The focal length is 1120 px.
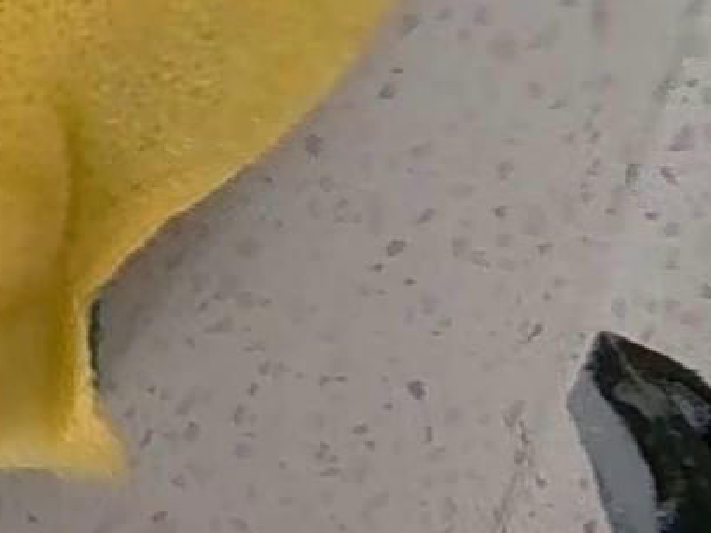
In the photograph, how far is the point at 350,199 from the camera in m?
0.177

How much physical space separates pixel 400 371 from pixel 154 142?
64 mm

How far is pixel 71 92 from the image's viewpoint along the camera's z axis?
13.8 cm

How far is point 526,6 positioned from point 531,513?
0.280ft

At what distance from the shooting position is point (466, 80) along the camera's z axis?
18.5cm

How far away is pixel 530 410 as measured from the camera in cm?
20.6

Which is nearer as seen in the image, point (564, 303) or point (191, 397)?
point (191, 397)

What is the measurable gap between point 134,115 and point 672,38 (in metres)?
0.101

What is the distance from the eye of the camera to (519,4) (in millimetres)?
188

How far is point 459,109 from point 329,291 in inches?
1.38

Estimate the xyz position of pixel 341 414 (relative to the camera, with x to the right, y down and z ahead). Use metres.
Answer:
(-0.003, 0.024, 0.184)

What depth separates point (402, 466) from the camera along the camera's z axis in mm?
194

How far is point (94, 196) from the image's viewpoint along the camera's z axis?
0.143 meters

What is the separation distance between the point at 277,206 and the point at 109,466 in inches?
1.84

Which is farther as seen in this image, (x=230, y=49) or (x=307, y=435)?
(x=307, y=435)

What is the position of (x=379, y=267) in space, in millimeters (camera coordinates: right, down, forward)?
(3, 0, 184)

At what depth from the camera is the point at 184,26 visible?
14.5cm

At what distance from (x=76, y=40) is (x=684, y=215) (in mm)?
113

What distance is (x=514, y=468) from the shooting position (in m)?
0.207

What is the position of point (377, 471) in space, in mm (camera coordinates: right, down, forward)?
(3, 35, 191)
